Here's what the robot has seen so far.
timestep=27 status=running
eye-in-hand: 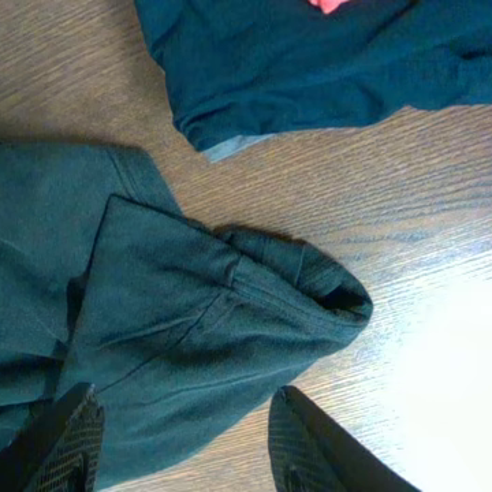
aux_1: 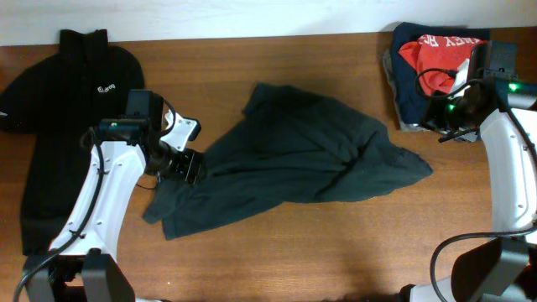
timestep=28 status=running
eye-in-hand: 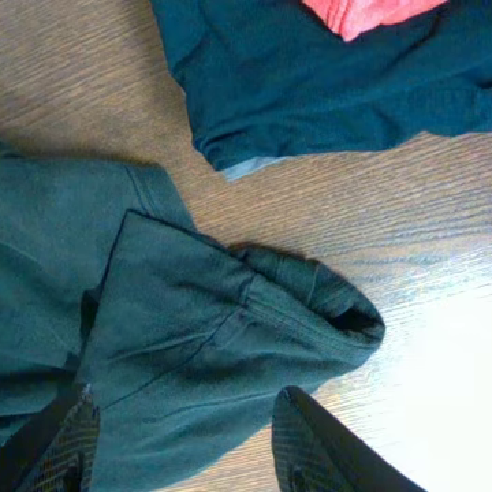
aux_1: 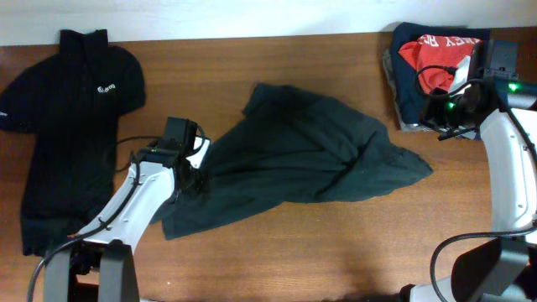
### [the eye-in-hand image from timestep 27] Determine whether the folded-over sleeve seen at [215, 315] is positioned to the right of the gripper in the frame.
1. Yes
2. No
1

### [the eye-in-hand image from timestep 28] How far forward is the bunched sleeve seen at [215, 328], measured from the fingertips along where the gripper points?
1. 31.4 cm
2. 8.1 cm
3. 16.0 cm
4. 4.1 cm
3

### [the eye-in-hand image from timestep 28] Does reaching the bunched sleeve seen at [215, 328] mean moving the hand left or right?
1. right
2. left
1

